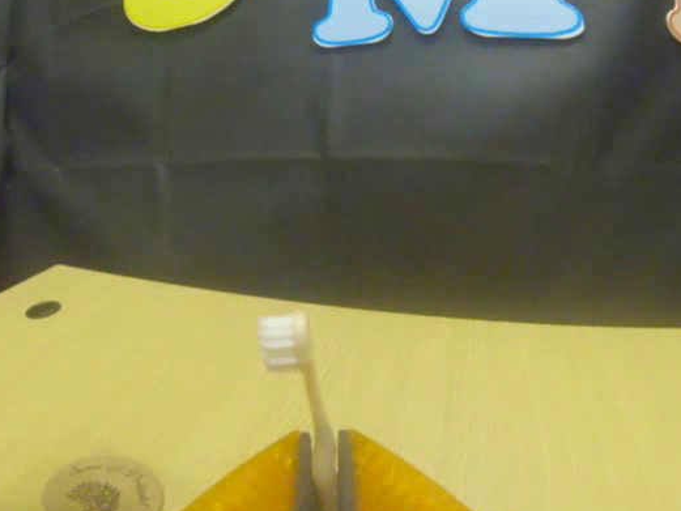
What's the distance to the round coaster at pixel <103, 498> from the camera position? 20.4 centimetres.
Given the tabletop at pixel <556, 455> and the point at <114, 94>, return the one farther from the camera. The point at <114, 94>.
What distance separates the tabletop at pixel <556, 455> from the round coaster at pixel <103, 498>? 32.3 centimetres.
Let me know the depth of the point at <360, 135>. 55.6 centimetres.
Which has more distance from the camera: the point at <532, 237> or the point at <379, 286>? The point at <379, 286>.
